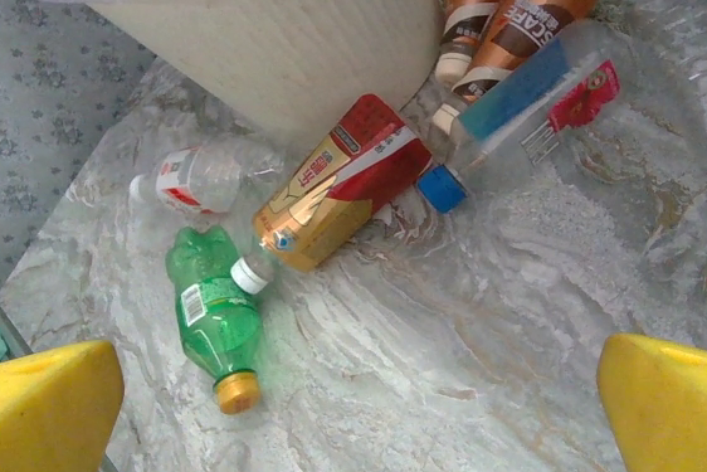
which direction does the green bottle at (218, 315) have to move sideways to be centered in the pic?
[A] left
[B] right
[B]
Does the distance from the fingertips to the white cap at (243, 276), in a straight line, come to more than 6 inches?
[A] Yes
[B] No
[A]
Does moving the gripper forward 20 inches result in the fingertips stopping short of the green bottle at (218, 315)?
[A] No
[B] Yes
[A]
